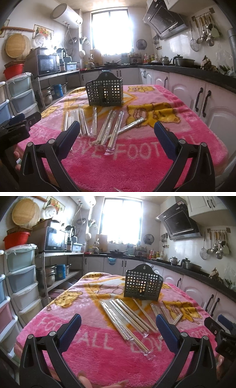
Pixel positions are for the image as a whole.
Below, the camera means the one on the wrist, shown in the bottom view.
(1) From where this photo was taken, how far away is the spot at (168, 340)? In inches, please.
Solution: 2.8 inches
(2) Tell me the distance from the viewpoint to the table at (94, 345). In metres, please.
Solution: 0.177 metres
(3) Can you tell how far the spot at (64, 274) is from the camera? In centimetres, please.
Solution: 104.4 centimetres
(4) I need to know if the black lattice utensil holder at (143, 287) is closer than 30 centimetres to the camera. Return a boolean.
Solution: false
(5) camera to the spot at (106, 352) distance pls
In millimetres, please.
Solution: 164 millimetres
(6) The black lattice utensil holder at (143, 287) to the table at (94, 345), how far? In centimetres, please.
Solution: 32.3 centimetres
